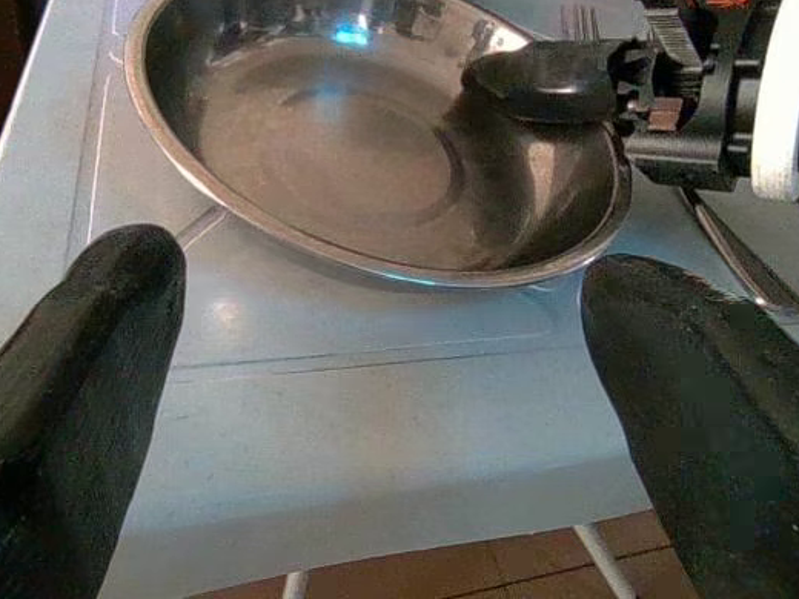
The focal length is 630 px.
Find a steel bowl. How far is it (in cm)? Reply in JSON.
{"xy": [297, 85], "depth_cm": 24.7}
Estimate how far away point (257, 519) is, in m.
0.12
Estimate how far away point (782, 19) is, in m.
0.16
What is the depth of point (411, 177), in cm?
22.3
